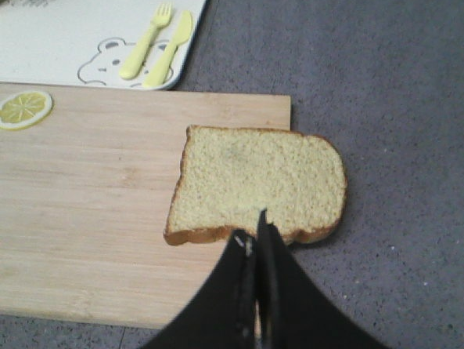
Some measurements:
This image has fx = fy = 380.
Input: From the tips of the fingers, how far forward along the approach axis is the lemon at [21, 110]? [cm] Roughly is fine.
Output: Roughly 29cm ahead of the tips.
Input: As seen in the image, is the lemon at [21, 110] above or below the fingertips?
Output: In the image, the lemon at [21, 110] is above the fingertips.
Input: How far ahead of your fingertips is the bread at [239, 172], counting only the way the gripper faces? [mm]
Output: 201mm ahead.
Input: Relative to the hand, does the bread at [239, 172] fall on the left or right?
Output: Left, judging by the image.
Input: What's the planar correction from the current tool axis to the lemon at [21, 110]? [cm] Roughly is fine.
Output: Shift 24cm left and 3cm down.
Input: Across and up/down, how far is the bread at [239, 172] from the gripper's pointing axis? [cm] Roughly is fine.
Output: You'd move 1cm left and 6cm down.
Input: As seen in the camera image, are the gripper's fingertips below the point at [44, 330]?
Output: No.
